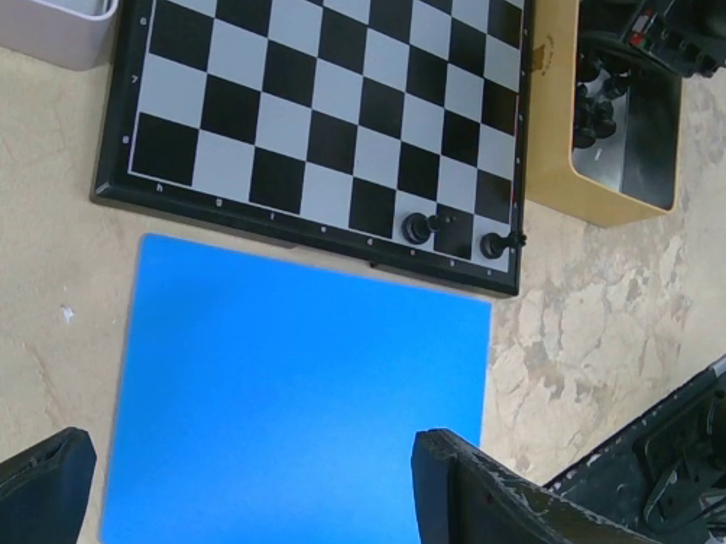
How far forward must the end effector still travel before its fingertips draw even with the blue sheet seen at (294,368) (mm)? roughly 142 mm
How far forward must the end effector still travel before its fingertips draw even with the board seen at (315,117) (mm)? roughly 249 mm
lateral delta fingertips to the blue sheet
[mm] 9 mm right
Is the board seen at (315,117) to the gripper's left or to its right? right
